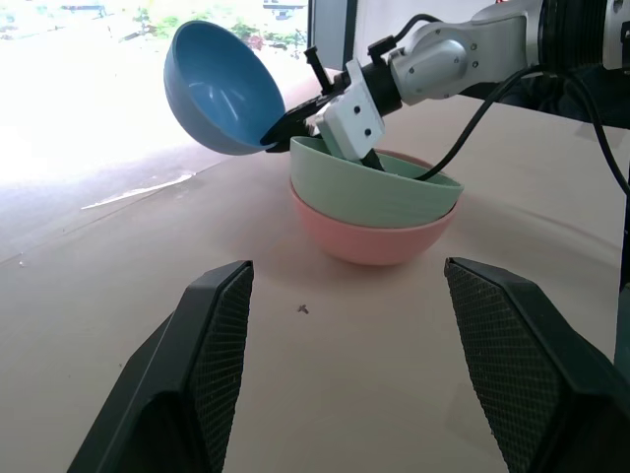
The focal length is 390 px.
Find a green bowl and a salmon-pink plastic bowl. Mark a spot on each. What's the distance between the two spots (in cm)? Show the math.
Green bowl: pixel (350, 192), depth: about 24.7 cm
Salmon-pink plastic bowl: pixel (361, 245), depth: about 26.9 cm
Gap across the image: about 3.6 cm
Depth gap = 26.9 - 24.7 = 2.2 cm
Distance = sqrt(gap across the image^2 + depth gap^2) = sqrt(3.6^2 + 2.2^2) = 4.2 cm
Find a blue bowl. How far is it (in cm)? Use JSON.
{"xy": [223, 98], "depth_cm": 37.8}
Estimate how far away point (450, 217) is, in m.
0.270
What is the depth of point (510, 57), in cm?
28.2
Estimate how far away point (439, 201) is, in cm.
25.4
